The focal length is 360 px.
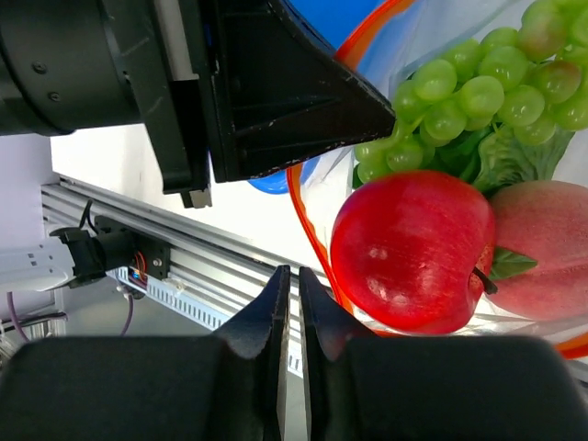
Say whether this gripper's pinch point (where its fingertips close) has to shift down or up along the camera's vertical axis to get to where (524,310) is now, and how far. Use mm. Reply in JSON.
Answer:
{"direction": "down", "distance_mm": 25}

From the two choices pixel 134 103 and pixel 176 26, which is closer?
pixel 176 26

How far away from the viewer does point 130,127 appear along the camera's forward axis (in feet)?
1.916

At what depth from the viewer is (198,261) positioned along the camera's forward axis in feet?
1.845

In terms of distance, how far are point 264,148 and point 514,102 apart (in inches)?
4.24

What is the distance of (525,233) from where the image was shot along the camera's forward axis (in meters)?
0.170

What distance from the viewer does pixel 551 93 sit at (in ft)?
0.498

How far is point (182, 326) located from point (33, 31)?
580mm

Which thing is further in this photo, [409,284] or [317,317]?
[409,284]

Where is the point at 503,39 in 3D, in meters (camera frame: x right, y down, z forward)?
(0.090, -0.080, 0.155)

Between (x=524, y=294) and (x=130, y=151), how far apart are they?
0.594m

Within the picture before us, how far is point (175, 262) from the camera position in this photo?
59.2cm

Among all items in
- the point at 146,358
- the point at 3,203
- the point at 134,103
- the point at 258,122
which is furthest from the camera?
the point at 3,203

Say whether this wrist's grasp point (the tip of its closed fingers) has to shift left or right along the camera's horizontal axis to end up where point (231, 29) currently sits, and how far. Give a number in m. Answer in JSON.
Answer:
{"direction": "left", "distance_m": 0.020}

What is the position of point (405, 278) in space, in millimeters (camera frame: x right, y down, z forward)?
(44, 22, 147)

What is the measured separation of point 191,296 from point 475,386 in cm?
59.5

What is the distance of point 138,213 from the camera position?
623 millimetres

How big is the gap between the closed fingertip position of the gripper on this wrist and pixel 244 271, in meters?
0.379

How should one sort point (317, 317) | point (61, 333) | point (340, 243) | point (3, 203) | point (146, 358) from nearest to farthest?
point (146, 358), point (317, 317), point (340, 243), point (3, 203), point (61, 333)

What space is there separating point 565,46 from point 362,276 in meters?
0.125

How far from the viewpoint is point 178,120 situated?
0.366ft

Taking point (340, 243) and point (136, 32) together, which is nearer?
point (136, 32)

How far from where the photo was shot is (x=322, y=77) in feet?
0.453

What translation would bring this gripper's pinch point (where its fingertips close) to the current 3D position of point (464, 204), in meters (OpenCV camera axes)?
(0.073, -0.028, 0.003)

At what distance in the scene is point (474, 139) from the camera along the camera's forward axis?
181 mm

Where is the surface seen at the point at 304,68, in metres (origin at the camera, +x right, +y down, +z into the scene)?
(0.003, -0.058, 0.133)

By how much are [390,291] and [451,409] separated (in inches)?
4.88
